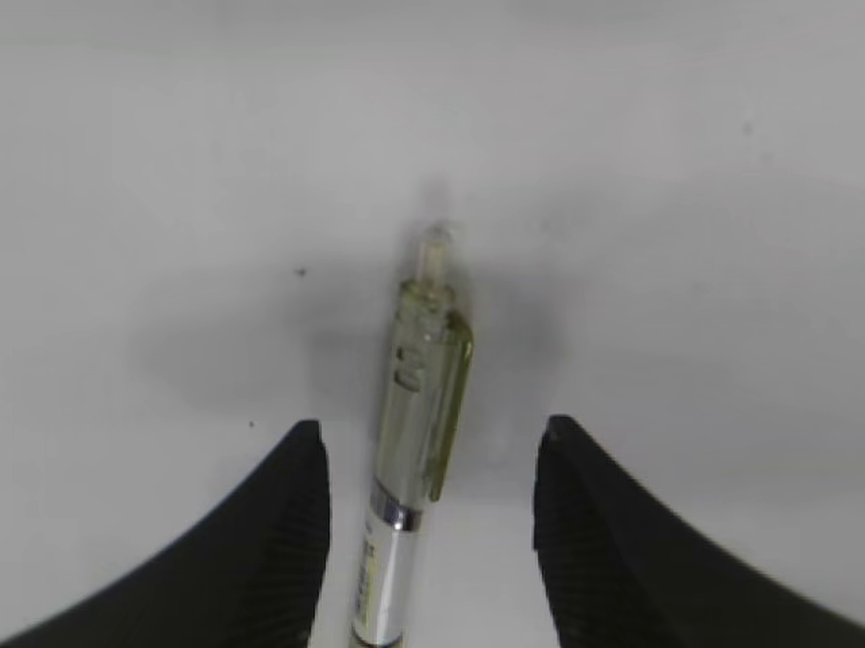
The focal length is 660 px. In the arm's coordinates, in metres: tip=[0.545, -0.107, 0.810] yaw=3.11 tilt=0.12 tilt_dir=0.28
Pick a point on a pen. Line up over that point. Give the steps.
Pen: at (426, 366)
Where the gripper would land: (433, 405)
Error right in the picture ≈ -0.001 m
Error up in the picture ≈ 0.009 m
Picture right, in the arm's axes = (cos(yaw), sin(yaw)) = (cos(3.11), sin(3.11)) = (-1.000, 0.032)
Picture up, in the arm's axes = (-sin(yaw), cos(yaw)) = (-0.032, -1.000)
Move = error right × picture right + error up × picture up = -0.001 × (-1.000, 0.032) + 0.009 × (-0.032, -1.000) = (0.001, -0.009) m
Goal = tip + move = (0.545, -0.107) + (0.001, -0.009) = (0.546, -0.116) m
Length of the move = √(0.001² + (-0.009)²) = 0.009 m
Lined up before moving (within 0.02 m)? 0.009 < 0.02, so yes
